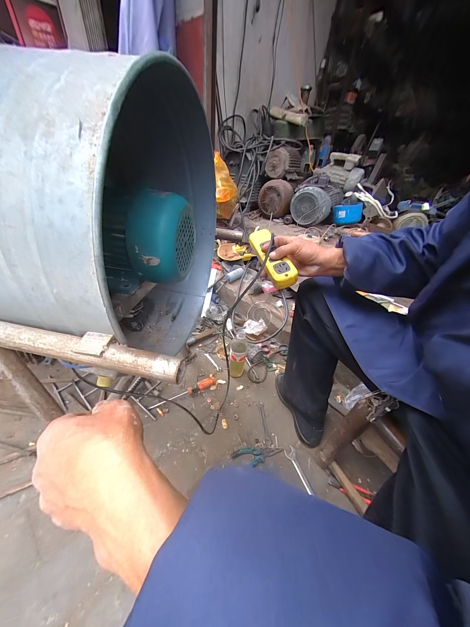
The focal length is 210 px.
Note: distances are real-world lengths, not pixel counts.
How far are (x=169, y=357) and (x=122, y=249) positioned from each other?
189 mm

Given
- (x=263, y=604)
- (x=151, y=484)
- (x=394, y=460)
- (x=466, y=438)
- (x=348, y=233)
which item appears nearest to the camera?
(x=263, y=604)

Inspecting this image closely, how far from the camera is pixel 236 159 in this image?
5.250 feet

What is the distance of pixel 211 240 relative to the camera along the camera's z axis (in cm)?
51.9

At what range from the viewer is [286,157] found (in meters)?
1.517

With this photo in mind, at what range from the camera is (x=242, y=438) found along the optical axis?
68.4cm

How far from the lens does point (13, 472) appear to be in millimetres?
560

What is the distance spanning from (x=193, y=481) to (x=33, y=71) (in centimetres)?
77.8

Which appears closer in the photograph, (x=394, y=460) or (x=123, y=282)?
(x=123, y=282)

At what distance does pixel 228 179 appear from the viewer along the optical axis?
1.306 m

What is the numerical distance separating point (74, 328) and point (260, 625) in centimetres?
24.6

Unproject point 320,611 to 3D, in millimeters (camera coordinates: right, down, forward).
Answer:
(36, 125, 88)

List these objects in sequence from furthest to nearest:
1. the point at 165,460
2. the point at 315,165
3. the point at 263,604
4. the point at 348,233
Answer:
the point at 315,165
the point at 348,233
the point at 165,460
the point at 263,604

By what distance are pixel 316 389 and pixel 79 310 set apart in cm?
61.8

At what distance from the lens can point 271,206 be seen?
1.577m

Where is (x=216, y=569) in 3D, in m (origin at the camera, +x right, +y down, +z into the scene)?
(-0.008, 0.118, 0.098)

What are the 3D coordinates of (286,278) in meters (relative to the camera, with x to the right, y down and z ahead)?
(0.109, -0.075, 0.449)

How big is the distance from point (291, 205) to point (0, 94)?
1.562 meters

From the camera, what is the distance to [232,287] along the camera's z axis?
1.154m

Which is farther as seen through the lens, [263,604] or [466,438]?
[466,438]

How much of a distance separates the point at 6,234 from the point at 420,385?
54.2cm

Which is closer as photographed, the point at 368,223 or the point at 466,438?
the point at 466,438

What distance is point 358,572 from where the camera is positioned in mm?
100
